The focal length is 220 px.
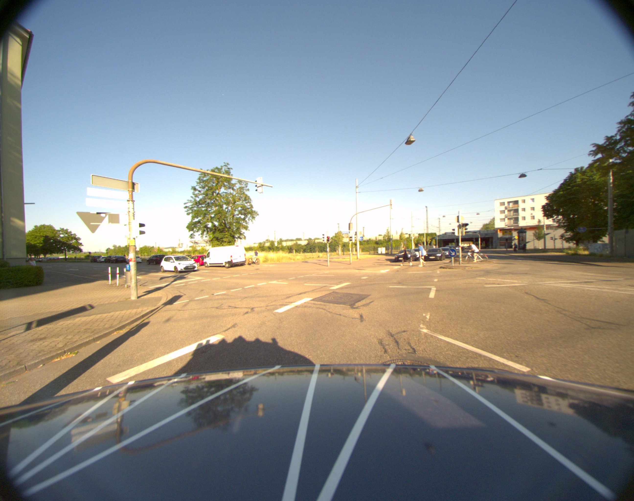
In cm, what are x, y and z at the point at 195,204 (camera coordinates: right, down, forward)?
(-2013, -790, 3641)

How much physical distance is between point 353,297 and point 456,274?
7.91 m

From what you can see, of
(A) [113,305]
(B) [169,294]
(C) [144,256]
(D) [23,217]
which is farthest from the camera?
(C) [144,256]

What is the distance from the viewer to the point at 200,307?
7209mm

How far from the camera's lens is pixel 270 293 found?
28.0 feet

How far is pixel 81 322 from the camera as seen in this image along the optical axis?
225 inches

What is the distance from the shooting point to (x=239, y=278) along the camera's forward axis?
1419 cm

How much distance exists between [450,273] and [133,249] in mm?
14982

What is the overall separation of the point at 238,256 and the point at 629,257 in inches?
1458

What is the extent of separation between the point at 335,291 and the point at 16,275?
1664 centimetres

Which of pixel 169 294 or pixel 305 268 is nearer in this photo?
pixel 169 294

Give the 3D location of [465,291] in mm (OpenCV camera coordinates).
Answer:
(5010, 1297, 7569)

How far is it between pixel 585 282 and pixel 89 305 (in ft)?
61.3

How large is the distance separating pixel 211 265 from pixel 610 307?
94.6 ft

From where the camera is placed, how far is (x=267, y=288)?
32.5ft

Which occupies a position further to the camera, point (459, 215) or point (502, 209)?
point (502, 209)

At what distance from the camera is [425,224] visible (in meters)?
72.6

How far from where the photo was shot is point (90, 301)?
8518 mm

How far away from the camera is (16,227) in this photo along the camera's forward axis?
14.3 m

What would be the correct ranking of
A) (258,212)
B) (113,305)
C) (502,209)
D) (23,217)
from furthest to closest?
(502,209)
(258,212)
(23,217)
(113,305)

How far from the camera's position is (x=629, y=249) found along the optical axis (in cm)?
1969

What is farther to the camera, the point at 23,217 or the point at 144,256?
the point at 144,256

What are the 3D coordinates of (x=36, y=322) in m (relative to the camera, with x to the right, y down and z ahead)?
(-7.33, 1.81, 5.79)
